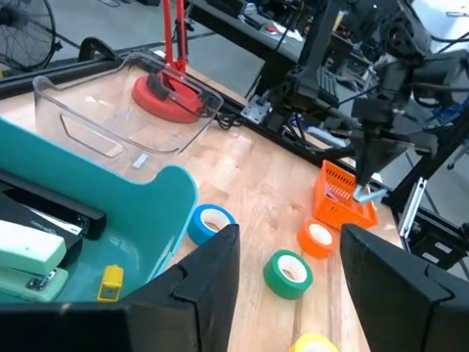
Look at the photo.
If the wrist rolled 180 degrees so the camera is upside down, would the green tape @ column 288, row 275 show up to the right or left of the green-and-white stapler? left
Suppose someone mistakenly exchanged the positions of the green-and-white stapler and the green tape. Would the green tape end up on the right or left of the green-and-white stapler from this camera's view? left
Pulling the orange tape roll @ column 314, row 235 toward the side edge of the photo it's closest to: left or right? right
